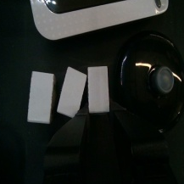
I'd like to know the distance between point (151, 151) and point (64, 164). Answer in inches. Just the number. 1.8
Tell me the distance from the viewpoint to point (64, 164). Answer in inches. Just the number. 2.8
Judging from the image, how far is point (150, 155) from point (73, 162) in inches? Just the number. 1.6
